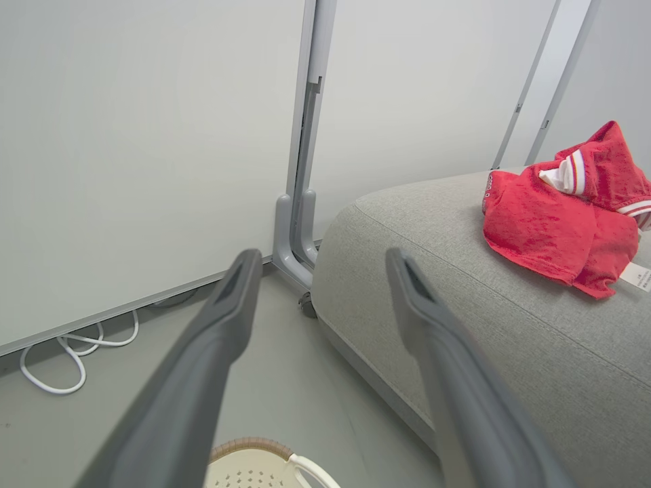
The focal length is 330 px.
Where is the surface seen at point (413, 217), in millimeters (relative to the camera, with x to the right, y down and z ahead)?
(134, -40, 490)

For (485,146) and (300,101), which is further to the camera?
(485,146)

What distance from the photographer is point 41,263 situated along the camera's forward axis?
1.642ft

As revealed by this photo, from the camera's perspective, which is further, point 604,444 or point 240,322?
point 604,444

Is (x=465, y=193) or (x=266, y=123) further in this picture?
(x=266, y=123)

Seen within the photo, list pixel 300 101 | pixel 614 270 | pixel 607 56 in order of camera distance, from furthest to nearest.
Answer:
pixel 607 56
pixel 300 101
pixel 614 270

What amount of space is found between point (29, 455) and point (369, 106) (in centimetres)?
90.3

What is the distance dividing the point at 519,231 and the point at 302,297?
51.3cm

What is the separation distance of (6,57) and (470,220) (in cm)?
62.8

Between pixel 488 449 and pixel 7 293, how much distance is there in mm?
666

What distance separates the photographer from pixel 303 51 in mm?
626

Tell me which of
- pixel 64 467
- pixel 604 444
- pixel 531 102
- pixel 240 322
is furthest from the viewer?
pixel 531 102

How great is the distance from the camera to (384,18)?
69.8 centimetres

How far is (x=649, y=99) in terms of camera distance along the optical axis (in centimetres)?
96.1

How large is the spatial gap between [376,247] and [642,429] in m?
0.333

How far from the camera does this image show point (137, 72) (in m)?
0.468

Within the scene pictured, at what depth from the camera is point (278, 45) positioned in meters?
0.585

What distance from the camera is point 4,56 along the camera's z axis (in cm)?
36.9

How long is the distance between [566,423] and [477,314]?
129mm

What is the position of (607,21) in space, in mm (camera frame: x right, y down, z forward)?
(941, -743, 997)

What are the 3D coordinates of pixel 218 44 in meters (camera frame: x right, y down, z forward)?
(-0.171, -0.323, 0.520)

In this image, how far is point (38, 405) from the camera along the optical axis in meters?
0.521

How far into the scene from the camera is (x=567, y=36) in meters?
1.098
